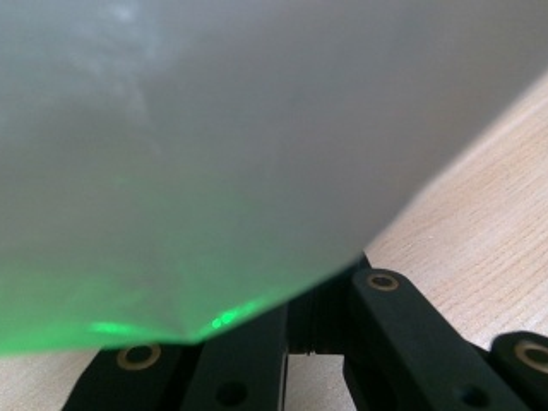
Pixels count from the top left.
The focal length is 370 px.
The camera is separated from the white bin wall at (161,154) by 12.5 cm.
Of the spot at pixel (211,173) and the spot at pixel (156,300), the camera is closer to the spot at pixel (156,300).
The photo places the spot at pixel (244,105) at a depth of 14.2 cm.
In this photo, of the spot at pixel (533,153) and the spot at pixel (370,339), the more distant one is the spot at pixel (533,153).
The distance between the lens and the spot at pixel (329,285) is 7.7 cm.
